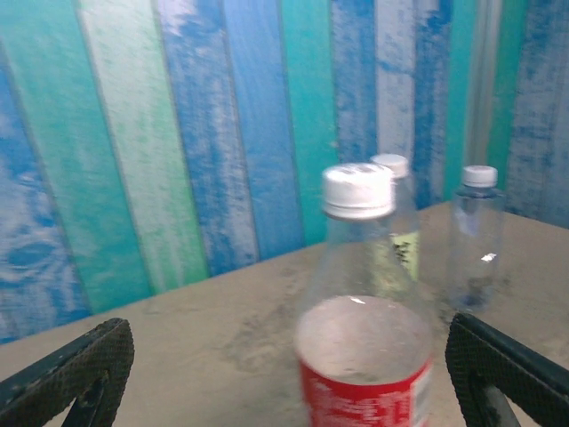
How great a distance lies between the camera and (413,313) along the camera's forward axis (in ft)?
0.540

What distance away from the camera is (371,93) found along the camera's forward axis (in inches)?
26.17

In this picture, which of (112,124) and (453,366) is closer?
(453,366)

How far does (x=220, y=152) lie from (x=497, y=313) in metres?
0.455

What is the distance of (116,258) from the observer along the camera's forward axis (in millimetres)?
533

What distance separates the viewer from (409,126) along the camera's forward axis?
2.383ft

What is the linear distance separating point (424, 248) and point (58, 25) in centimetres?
63.6

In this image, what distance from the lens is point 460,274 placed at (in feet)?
1.400

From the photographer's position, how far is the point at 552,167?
68.2cm

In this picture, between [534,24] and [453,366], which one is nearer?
[453,366]

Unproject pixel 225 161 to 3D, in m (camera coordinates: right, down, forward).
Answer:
(-0.100, -0.086, 0.573)

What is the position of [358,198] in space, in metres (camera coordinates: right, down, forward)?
(0.030, -0.006, 0.144)

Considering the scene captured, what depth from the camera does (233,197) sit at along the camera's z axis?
0.594m

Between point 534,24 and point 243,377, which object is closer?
point 243,377

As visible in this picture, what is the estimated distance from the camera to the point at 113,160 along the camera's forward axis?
0.499 meters

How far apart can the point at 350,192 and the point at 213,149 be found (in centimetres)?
45.0

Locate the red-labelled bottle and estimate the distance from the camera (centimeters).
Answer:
[364,374], 15.2 centimeters

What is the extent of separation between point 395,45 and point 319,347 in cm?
65.9
